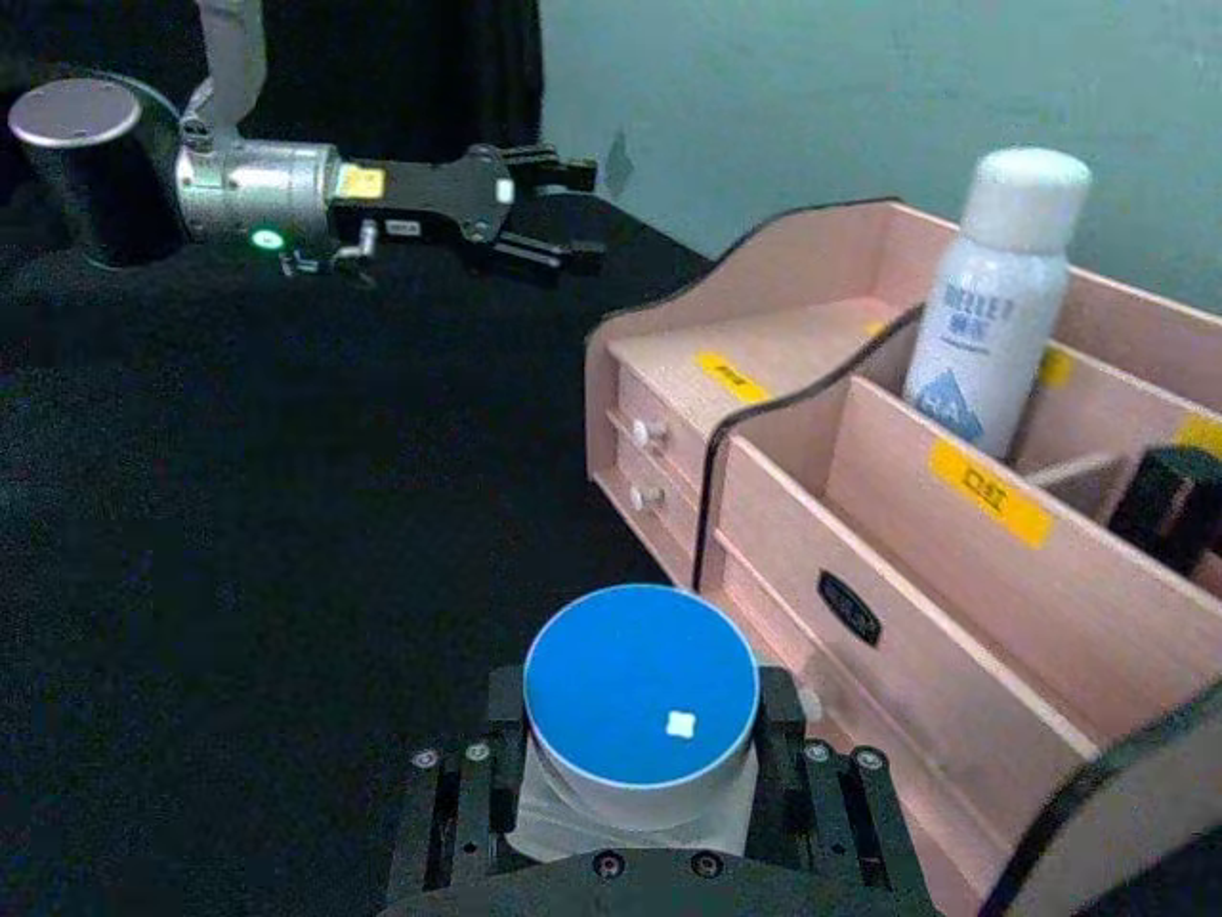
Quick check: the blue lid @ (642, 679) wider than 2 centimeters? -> yes
